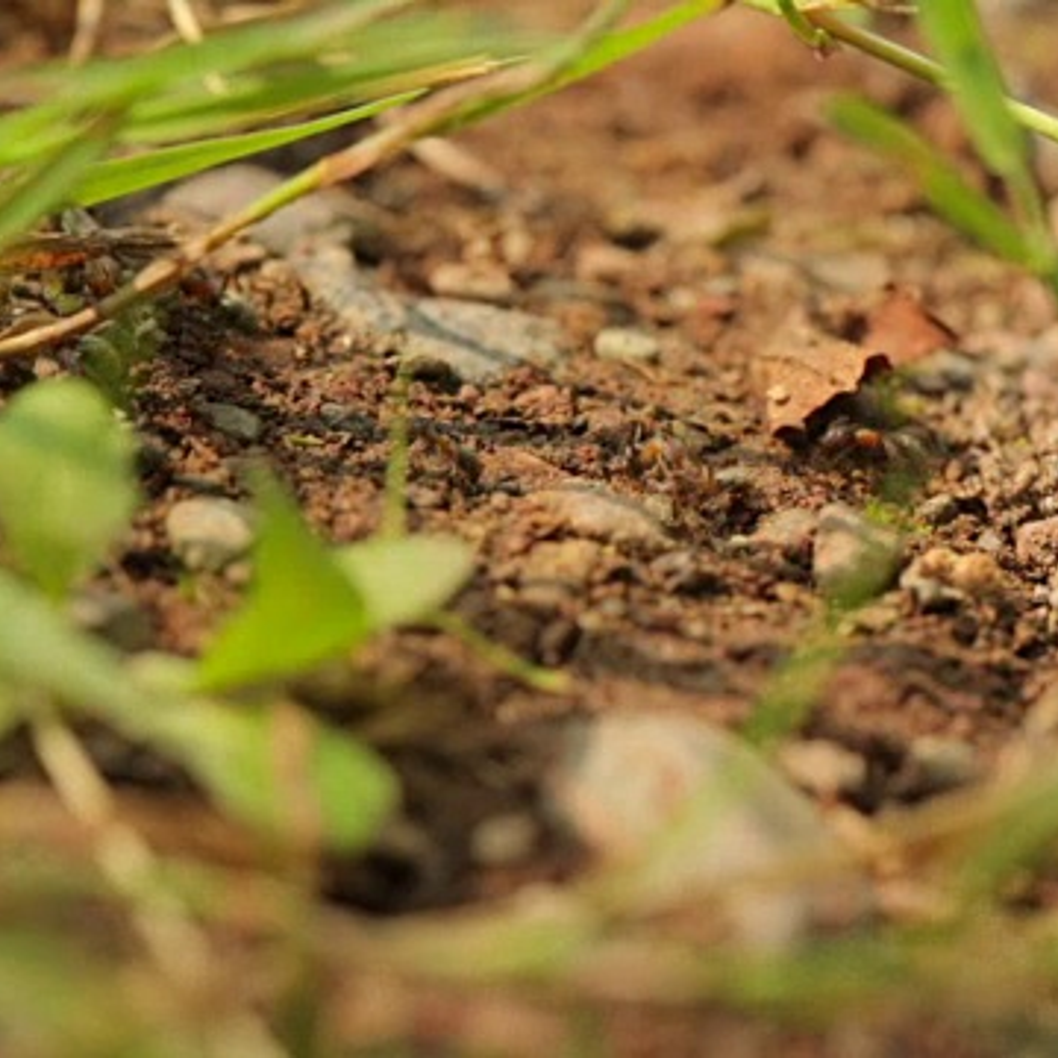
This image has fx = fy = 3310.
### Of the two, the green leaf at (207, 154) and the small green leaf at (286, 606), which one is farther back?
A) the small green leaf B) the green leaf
B

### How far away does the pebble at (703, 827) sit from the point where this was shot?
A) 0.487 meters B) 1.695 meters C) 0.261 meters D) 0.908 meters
C

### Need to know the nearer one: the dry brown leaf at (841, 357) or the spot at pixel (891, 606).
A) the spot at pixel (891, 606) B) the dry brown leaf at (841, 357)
A

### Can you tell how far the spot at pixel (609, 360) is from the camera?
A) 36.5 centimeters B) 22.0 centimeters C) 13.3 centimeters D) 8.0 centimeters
A

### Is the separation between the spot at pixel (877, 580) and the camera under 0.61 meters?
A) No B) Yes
B

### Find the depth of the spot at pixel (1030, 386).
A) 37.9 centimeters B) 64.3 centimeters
A

